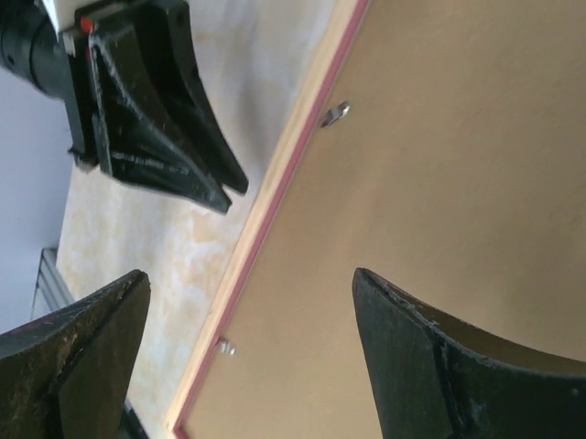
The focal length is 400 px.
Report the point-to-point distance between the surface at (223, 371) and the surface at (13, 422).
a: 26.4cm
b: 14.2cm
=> a
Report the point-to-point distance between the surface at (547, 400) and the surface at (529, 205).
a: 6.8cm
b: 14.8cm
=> b
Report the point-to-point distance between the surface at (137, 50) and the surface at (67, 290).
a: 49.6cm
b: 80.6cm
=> a
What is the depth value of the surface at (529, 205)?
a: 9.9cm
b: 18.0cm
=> b
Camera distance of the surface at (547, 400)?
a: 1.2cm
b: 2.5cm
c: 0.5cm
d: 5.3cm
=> d
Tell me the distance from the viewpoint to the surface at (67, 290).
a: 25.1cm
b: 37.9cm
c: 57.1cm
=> c
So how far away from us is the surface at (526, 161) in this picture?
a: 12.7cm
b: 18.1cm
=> b
